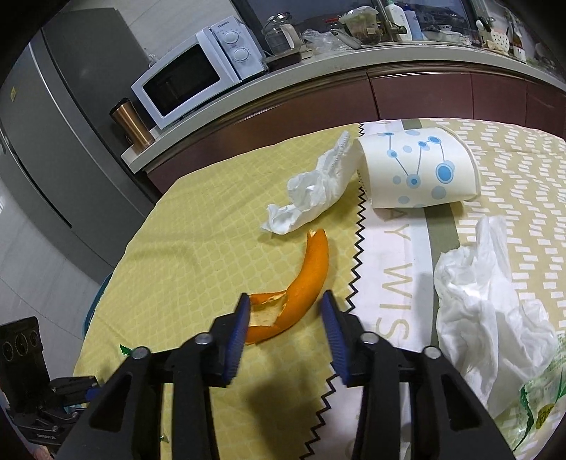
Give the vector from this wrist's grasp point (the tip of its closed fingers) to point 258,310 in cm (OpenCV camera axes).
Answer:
(-1.8, 0.6, 0.5)

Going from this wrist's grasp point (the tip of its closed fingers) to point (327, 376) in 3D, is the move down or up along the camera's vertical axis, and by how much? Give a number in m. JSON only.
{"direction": "down", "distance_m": 0.031}

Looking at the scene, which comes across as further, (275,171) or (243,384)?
(275,171)

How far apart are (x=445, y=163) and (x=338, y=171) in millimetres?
75

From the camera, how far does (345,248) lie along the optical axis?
137 mm

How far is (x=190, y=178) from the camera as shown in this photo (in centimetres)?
34.5

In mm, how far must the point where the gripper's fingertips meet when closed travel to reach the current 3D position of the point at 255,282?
31

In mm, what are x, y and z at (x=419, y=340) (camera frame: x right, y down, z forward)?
(67, 48, 85)

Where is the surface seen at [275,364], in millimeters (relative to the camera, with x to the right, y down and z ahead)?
(-6, 68, 108)

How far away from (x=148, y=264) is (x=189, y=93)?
0.664m

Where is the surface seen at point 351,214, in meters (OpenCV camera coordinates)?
(0.048, -0.022, 0.153)

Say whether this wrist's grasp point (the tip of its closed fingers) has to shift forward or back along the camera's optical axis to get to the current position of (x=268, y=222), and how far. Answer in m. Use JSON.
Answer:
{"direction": "forward", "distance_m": 0.035}

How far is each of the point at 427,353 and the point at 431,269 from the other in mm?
58

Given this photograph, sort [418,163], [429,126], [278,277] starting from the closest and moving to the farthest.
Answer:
[418,163] → [278,277] → [429,126]

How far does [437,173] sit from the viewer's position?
0.102 m

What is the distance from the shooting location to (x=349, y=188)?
0.559 ft

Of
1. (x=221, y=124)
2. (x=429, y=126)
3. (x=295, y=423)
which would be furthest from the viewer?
(x=221, y=124)

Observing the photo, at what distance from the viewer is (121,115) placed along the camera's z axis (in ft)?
1.457

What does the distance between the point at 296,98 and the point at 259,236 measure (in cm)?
43.4

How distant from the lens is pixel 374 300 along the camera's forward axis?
10.9cm

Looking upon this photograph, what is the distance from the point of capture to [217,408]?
99mm

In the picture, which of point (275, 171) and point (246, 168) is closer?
point (275, 171)

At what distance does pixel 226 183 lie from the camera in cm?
26.5

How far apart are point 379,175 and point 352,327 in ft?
0.287

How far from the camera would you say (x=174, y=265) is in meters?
0.202

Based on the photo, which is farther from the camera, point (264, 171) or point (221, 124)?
point (221, 124)

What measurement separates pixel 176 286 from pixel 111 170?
0.607 meters
